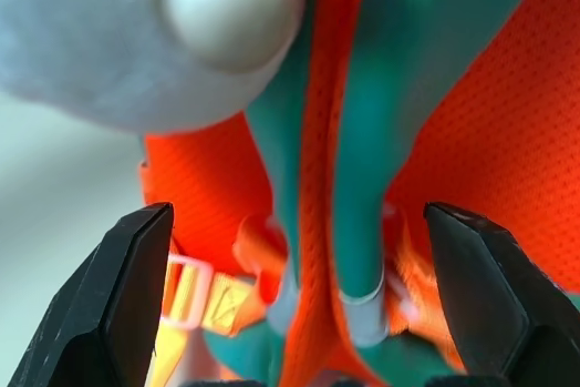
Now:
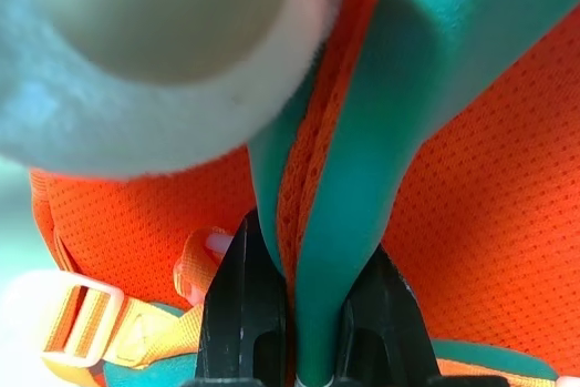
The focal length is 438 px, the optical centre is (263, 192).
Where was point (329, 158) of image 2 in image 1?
moved
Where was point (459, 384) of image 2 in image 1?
on the gripper
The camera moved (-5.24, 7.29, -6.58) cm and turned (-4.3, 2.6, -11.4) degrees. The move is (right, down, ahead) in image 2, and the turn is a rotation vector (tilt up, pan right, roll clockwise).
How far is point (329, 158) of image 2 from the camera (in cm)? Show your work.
Match in image 1: it moved, so can't triangulate
Depth by eye ≈ 7.0 cm
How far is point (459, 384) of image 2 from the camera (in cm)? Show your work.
Match in image 1: it moves with the camera, so can't triangulate
Depth by eye ≈ 6.6 cm
